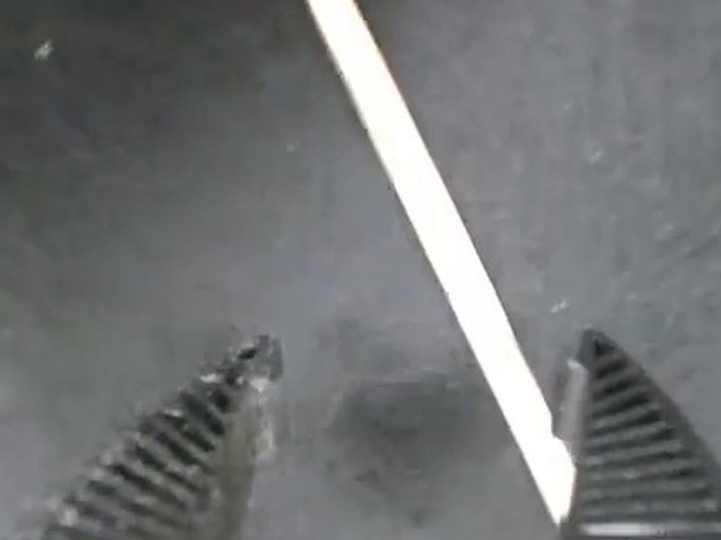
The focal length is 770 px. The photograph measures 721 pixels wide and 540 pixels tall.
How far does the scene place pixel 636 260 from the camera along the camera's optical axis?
0.469ft

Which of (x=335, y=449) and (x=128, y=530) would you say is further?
(x=335, y=449)

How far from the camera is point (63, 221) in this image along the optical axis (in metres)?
0.138

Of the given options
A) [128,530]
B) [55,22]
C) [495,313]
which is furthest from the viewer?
[495,313]

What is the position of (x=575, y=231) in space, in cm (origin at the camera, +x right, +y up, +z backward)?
(3.9, 0.7, -14.1)

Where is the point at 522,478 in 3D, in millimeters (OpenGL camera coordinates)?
(35, -44, -168)

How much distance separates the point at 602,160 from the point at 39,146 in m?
0.097

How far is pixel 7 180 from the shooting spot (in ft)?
0.440

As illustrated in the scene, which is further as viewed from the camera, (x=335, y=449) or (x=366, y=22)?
(x=335, y=449)

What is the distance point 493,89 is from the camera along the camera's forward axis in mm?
128

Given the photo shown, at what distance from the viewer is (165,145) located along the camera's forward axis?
131 mm

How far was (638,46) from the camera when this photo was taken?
4.95 inches

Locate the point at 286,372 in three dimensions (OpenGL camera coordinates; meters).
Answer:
(-0.015, -0.020, -0.152)

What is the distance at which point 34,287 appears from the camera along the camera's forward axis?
0.144 metres

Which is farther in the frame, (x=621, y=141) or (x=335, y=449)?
(x=335, y=449)

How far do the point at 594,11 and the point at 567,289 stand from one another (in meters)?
0.050

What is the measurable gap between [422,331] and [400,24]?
58 millimetres

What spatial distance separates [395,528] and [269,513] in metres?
0.028

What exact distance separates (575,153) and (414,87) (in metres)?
0.030

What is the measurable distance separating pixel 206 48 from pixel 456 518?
11.2 cm

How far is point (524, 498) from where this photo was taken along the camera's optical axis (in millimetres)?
170

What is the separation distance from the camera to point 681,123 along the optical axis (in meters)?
0.132

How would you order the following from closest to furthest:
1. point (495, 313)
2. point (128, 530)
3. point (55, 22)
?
point (128, 530) < point (55, 22) < point (495, 313)
